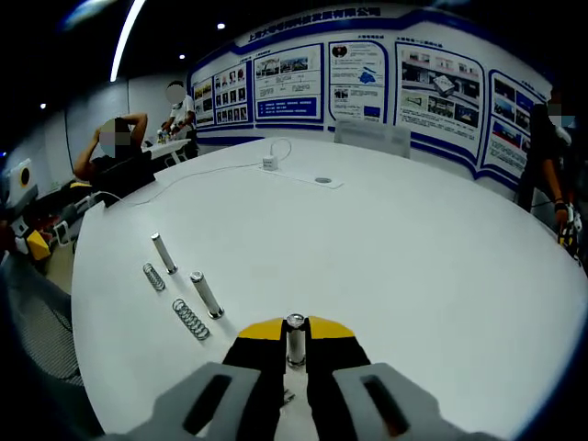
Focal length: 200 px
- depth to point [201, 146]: 152.0 in
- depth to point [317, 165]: 22.8 in
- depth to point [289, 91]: 80.2 in
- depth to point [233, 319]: 6.5 in
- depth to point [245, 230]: 11.5 in
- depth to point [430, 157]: 59.6 in
